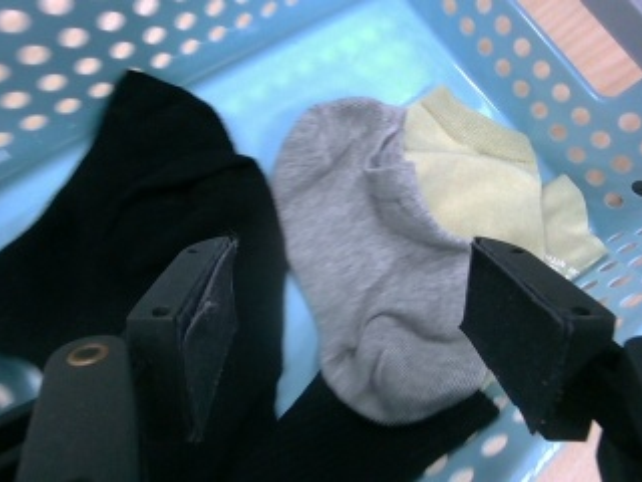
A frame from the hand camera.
To centre the perforated blue plastic basket at [3, 67] in the photo, should the perforated blue plastic basket at [3, 67] be slid left or right, as seen from the camera? -> Right
Which side edge of the image, left or right, would the perforated blue plastic basket at [3, 67] reach if pushed sideways along the longest route out? -> Right
